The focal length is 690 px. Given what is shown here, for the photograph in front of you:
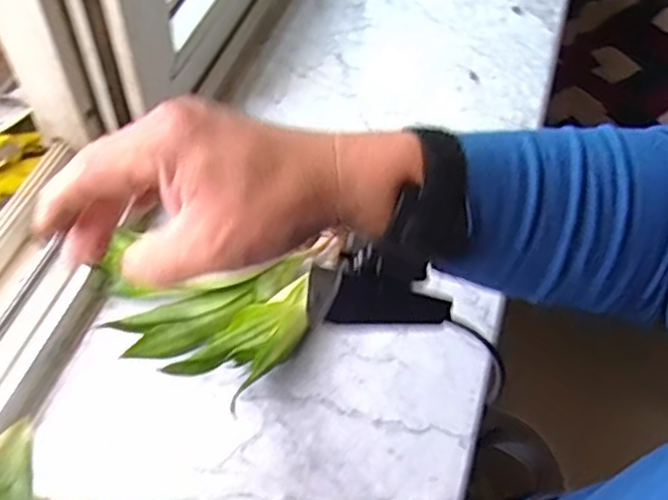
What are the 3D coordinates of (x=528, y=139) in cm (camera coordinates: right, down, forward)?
(9.3, -5.3, 32.4)

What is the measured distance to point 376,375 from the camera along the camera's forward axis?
0.446 m

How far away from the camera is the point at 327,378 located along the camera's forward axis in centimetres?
44.2

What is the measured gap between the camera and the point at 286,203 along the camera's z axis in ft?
0.929

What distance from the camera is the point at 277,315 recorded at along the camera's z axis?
1.425ft

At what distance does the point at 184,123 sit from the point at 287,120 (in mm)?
302

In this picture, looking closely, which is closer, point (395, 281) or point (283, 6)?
point (395, 281)

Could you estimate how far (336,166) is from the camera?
0.292 m

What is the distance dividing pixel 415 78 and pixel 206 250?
378 mm

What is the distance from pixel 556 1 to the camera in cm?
67.3

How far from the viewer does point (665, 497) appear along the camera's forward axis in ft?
0.802

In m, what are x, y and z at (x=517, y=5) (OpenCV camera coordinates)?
(0.182, -0.243, 0.667)

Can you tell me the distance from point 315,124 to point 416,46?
0.129 m

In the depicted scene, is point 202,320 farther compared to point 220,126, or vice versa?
point 202,320

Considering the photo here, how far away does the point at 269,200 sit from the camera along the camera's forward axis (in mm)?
281

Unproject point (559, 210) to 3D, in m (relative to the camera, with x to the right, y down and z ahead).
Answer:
(0.106, -0.018, 0.316)

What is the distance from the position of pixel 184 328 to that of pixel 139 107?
158mm

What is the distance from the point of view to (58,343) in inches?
17.42

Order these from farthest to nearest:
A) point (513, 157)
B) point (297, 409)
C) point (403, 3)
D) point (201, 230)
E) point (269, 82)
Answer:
point (403, 3), point (269, 82), point (297, 409), point (513, 157), point (201, 230)

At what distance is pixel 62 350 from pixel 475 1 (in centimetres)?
49.3

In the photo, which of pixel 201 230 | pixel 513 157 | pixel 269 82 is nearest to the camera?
pixel 201 230

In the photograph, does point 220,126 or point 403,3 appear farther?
point 403,3

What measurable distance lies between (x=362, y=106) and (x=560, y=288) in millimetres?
296
